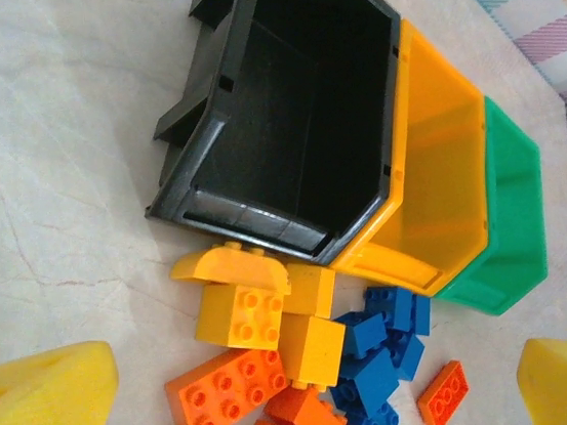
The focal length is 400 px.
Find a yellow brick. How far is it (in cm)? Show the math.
Pixel: (240, 315)
Edge pixels: (200, 310), (280, 323)
Size in the image = √((280 - 200)² + (323 - 310)²) = 81 px
Physical size ≈ 4.6 cm
Depth = focal length · physical size / size in the image = 400 · 4.6 / 81 = 22.7 cm
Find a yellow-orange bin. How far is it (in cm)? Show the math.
Pixel: (429, 230)
Edge pixels: (400, 284), (461, 75)
Size in the image = √((461 - 400)² + (284 - 75)²) = 218 px
Physical size ≈ 18.1 cm
Depth = focal length · physical size / size in the image = 400 · 18.1 / 218 = 33.2 cm
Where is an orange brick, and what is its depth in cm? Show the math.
Pixel: (217, 392)
Edge pixels: (173, 419), (281, 363)
Size in the image = √((281 - 173)² + (419 - 363)²) = 122 px
Physical size ≈ 6.5 cm
Depth = focal length · physical size / size in the image = 400 · 6.5 / 122 = 21.3 cm
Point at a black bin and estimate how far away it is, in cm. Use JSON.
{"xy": [276, 131], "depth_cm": 29.1}
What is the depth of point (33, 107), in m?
0.195
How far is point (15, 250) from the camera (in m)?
0.182
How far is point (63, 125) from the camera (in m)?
0.203
